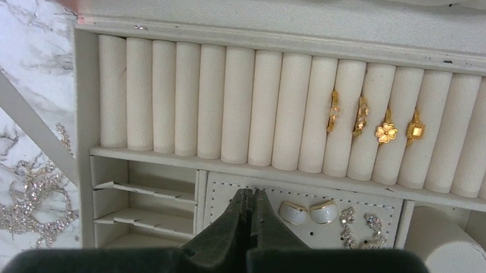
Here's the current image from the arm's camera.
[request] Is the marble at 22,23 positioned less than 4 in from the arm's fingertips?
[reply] no
